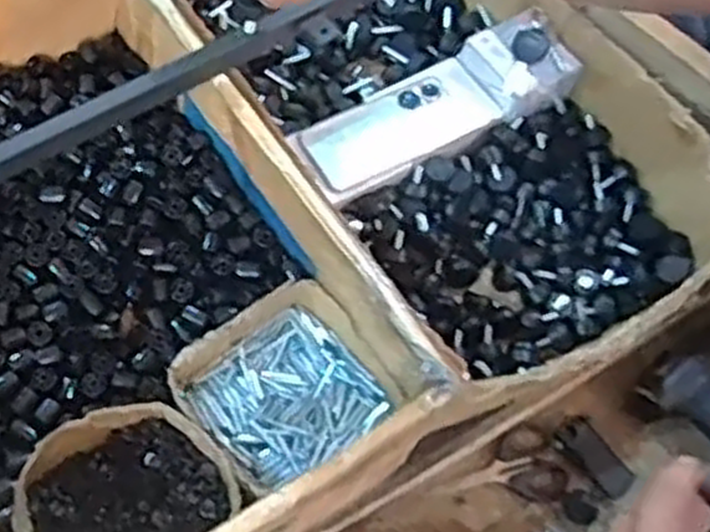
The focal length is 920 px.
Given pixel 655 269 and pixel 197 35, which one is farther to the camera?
pixel 655 269

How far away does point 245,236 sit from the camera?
829 millimetres

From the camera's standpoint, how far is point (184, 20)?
0.796 m

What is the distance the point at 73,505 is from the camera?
2.393 feet

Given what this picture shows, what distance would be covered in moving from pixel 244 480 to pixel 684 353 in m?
0.449

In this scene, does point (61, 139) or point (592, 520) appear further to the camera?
point (592, 520)

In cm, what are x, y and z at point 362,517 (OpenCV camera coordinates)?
(0.2, 21.8, 84.6)

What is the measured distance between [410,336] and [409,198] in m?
0.217

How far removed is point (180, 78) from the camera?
714mm

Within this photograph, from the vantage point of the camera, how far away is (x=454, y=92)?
2.995 feet

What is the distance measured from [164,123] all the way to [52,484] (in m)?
0.344

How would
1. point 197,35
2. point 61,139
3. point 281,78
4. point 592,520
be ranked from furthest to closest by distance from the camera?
point 281,78 → point 592,520 → point 197,35 → point 61,139

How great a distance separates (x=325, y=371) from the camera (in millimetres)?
808

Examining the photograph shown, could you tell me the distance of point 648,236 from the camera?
2.978ft

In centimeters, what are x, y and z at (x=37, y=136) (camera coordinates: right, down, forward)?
(-24.5, -9.9, 67.8)

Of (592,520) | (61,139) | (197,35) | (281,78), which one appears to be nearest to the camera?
(61,139)

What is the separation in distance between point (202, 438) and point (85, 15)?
435mm

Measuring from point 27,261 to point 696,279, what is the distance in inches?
21.94

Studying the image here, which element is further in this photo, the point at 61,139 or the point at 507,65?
the point at 507,65

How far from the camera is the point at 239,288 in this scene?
0.803 m

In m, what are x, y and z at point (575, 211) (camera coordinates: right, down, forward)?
(0.204, -0.054, 0.918)

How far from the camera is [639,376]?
923 mm

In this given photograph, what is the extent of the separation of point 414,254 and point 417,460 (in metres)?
0.182
